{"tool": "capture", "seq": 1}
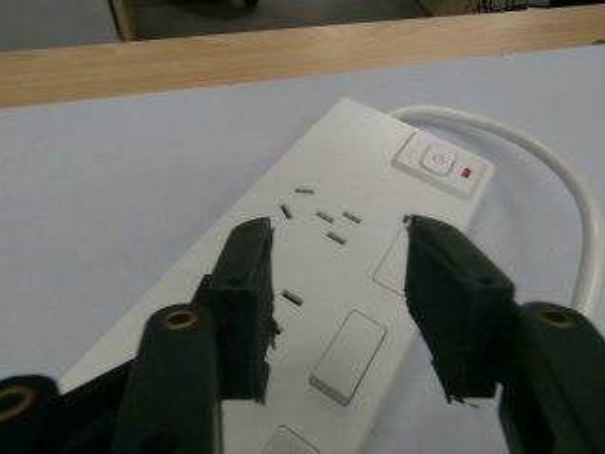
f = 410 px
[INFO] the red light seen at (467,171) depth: 7.4 inches
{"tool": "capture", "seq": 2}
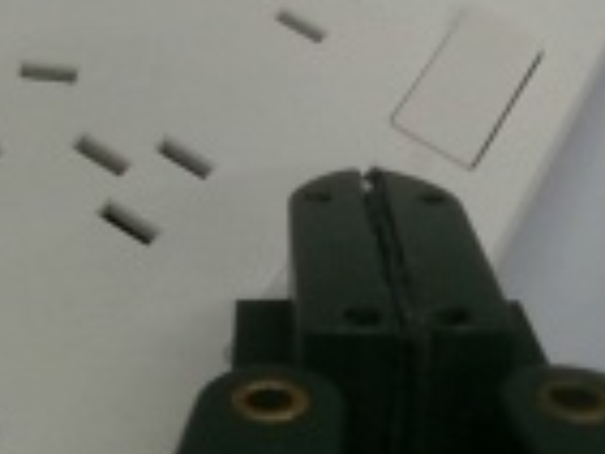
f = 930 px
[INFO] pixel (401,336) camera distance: 3.1 inches
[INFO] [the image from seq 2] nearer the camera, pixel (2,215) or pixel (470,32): pixel (2,215)
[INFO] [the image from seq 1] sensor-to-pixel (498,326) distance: 2.9 inches
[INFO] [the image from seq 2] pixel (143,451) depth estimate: 4.0 inches
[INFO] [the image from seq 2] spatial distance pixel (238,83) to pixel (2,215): 1.5 inches
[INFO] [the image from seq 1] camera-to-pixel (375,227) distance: 6.5 inches
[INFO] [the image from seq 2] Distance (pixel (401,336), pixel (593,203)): 3.8 inches
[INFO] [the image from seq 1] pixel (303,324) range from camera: 5.4 inches
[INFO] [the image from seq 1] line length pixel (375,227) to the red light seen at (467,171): 2.3 inches
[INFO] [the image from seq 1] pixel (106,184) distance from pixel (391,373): 6.2 inches
